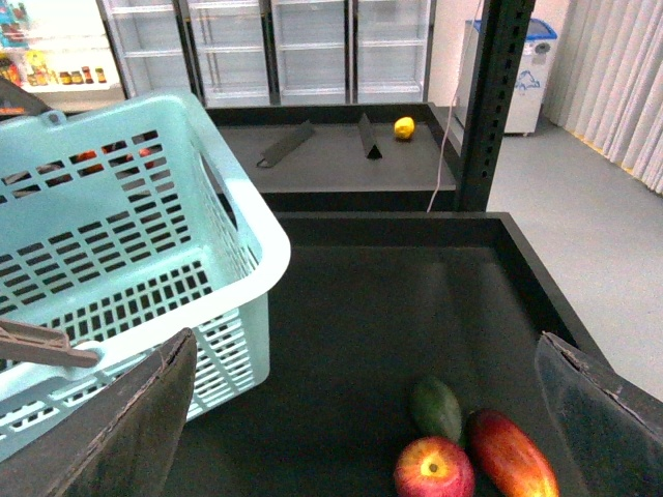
Find a yellow fruit. Give the pixel, then the depth in mm. Not visible? Then just say 'skip'. (404, 128), 1353 mm
Need depth of the red oblong fruit from the camera. Not visible? Then just say 'skip'. 432 mm
Depth reading at the surface at (128, 415)? 71 mm
How far from the surface at (182, 96) is the surface at (374, 135)? 1088 mm
How far is the surface at (407, 478) from the apple at (432, 469)? Not visible? Then just say 'skip'. 27 mm
